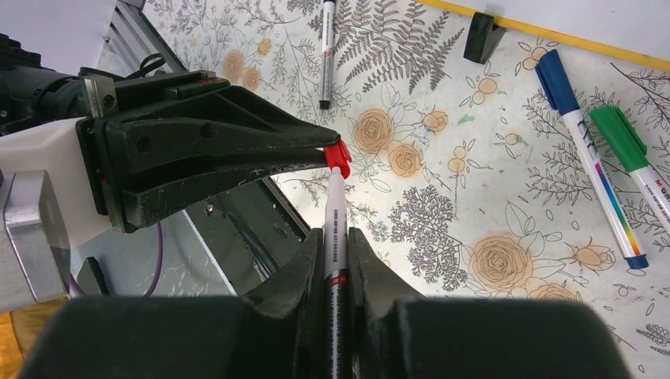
1. Along the gripper's forward direction, how far do the fingertips have left to the white marker seen at [324, 70]?
21.4 cm
2. How far forward along the gripper's axis does the cap seen at [629, 148] sit relative to the gripper's fingertips?
6.3 cm
